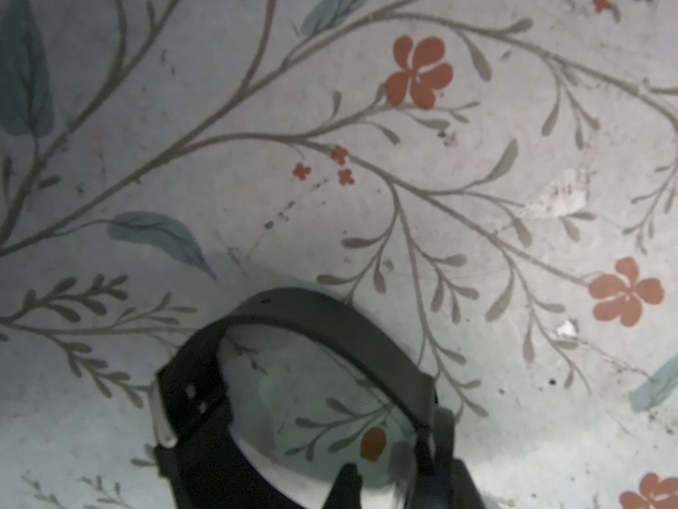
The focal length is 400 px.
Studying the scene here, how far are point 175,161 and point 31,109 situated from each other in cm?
3.3

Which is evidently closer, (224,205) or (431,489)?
(431,489)

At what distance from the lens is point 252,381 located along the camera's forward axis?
0.111m

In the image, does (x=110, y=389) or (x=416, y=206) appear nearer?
(x=416, y=206)

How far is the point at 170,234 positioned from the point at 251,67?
42mm

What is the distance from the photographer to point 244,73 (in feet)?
0.304

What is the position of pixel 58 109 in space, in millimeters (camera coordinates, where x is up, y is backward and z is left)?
(30, -99, 62)

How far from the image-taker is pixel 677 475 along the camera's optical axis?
10.3 cm

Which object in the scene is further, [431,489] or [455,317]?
[455,317]

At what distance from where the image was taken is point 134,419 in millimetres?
117

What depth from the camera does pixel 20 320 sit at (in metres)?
0.113

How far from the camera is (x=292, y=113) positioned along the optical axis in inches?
3.67

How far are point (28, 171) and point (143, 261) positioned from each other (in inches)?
1.22

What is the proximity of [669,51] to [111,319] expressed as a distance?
14.7 cm

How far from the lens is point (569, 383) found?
0.329 feet

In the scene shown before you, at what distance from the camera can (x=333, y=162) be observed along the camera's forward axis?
95mm

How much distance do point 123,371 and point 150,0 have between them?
0.084 metres

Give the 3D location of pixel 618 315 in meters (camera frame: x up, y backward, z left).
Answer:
(-0.015, -0.094, -0.073)

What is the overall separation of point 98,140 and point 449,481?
0.341 ft

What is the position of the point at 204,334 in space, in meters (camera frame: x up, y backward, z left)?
(-0.018, -0.098, 0.030)

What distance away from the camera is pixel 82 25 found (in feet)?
0.310
